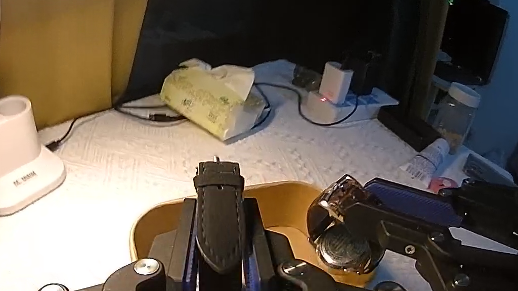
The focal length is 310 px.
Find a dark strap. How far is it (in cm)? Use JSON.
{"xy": [218, 181], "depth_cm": 10.5}
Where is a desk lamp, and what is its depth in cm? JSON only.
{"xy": [24, 170], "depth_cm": 28.0}
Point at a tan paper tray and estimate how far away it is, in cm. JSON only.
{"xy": [283, 201], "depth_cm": 26.1}
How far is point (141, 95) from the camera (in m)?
0.49
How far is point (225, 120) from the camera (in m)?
0.38
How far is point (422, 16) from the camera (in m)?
0.80
